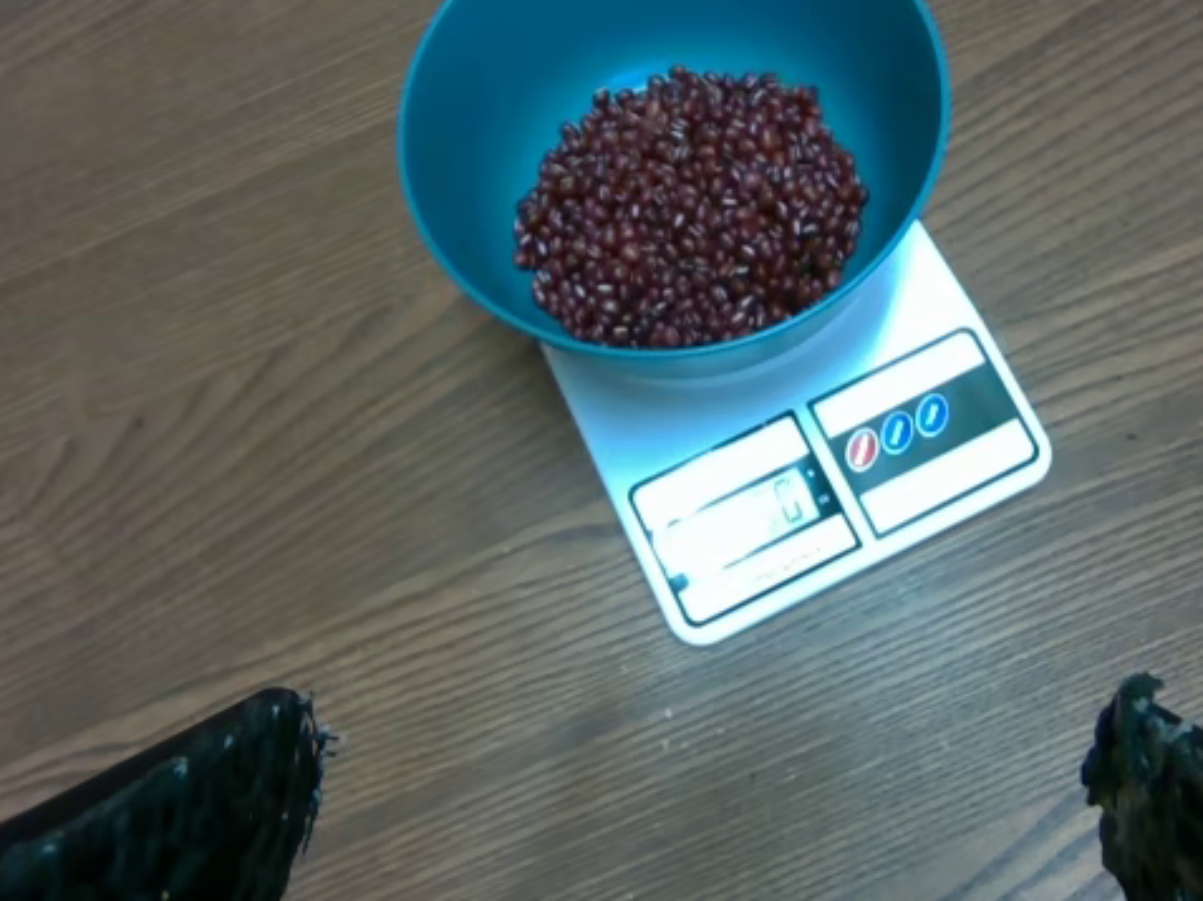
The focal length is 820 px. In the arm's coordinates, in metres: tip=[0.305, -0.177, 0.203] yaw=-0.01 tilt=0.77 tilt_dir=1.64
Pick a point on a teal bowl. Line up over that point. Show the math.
Teal bowl: pixel (520, 54)
Going straight down, the gripper lands at: (754, 719)
Offset right in the picture ≈ -0.080 m
Offset up in the picture ≈ 0.222 m
Picture right, in the arm's axes = (cos(yaw), sin(yaw)) = (cos(-0.01), sin(-0.01)) = (1.000, -0.010)
Picture up, in the arm's axes = (-sin(yaw), cos(yaw)) = (0.010, 1.000)
Move = offset right × picture right + offset up × picture up = -0.080 × (1.000, -0.010) + 0.222 × (0.010, 1.000) = (-0.078, 0.223) m
Target = tip + move = (0.305, -0.177) + (-0.078, 0.223) = (0.227, 0.046) m
Length of the move = √((-0.078)² + 0.223²) = 0.236 m
Lined up before the move (within 0.02 m)? 0.236 ≥ 0.02, so no
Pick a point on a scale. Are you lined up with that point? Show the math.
Scale: pixel (790, 468)
Going straight down, the gripper lands at: (754, 719)
Offset right in the picture ≈ 0.013 m
Offset up in the picture ≈ 0.086 m
Picture right, in the arm's axes = (cos(yaw), sin(yaw)) = (cos(-0.01), sin(-0.01)) = (1.000, -0.010)
Picture up, in the arm's axes = (-sin(yaw), cos(yaw)) = (0.010, 1.000)
Move = offset right × picture right + offset up × picture up = 0.013 × (1.000, -0.010) + 0.086 × (0.010, 1.000) = (0.014, 0.086) m
Target = tip + move = (0.305, -0.177) + (0.014, 0.086) = (0.319, -0.091) m
Length of the move = √(0.014² + 0.086²) = 0.087 m
Lined up (within 0.02 m)? 0.087 ≥ 0.02, so no
